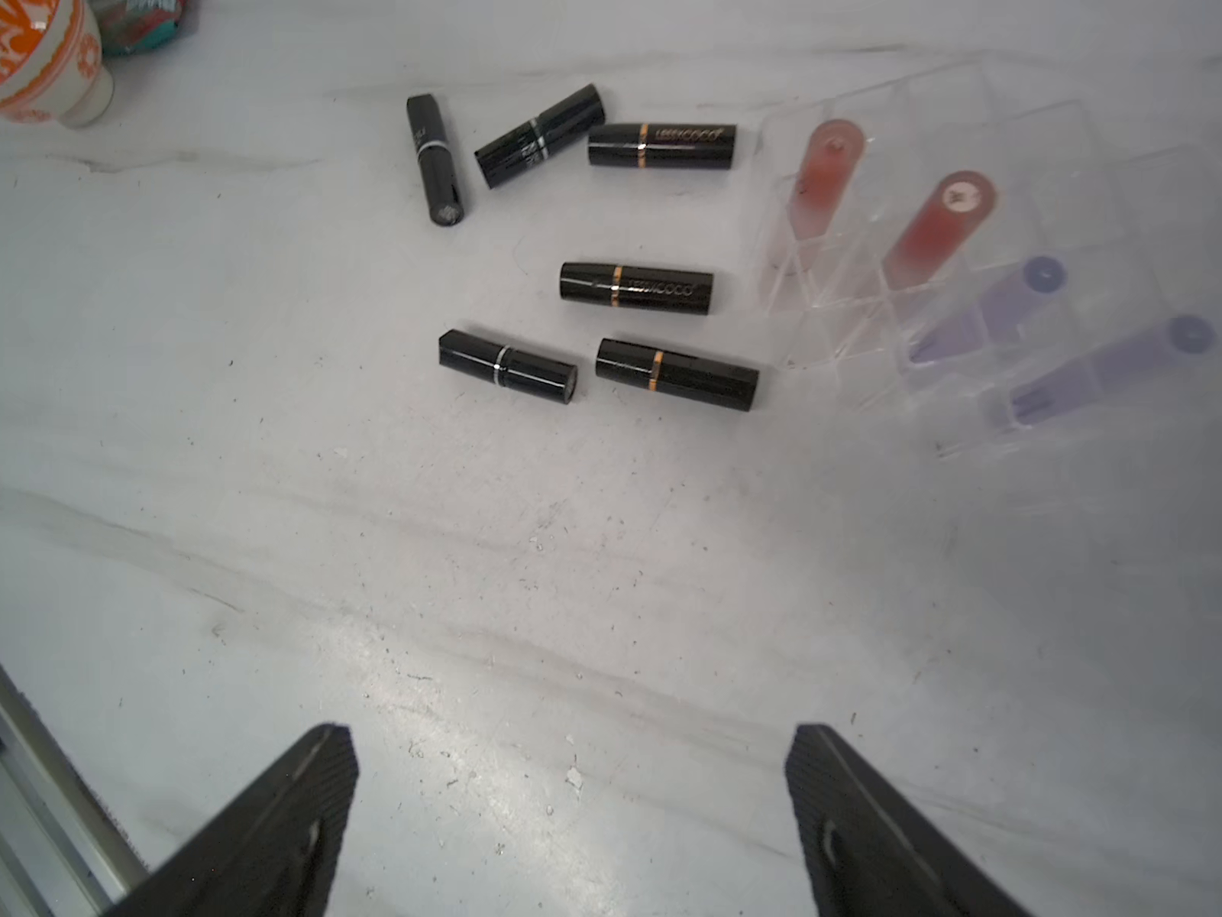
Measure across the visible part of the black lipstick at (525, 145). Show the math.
Physical size ≈ 7.6 cm
Endpoints: (482, 171), (601, 102)
Apparent size = √((601 − 482)² + (171 − 102)²) = 138 px
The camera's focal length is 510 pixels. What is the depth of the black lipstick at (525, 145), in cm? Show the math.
Distance = focal length × physical size / apparent size = 510 × 7.6 / 138 = 28.1 cm
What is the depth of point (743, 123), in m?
0.29
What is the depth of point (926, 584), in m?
0.23
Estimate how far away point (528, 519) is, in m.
0.27
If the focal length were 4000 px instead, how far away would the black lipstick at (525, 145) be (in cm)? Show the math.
Distance = focal length × physical size / apparent size = 4000 × 7.6 / 138 = 220.3 cm
